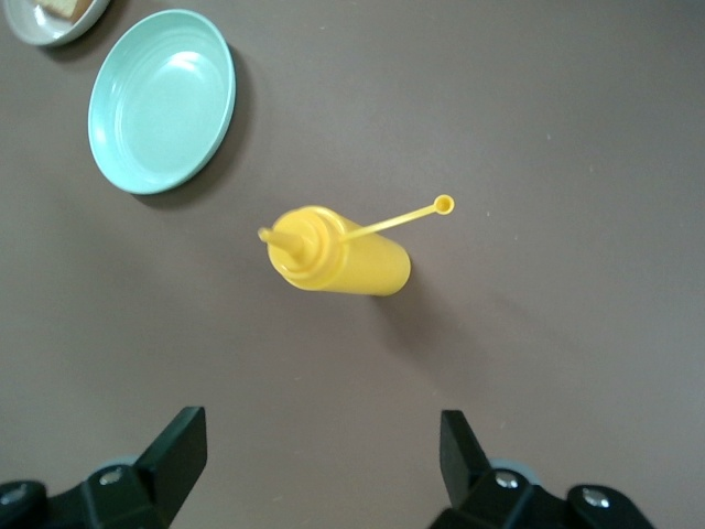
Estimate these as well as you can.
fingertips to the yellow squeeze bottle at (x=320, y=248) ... 9 cm.
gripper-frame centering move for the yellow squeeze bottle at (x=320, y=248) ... Left: 1 cm; up: 6 cm.
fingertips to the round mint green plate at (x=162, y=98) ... 44 cm.
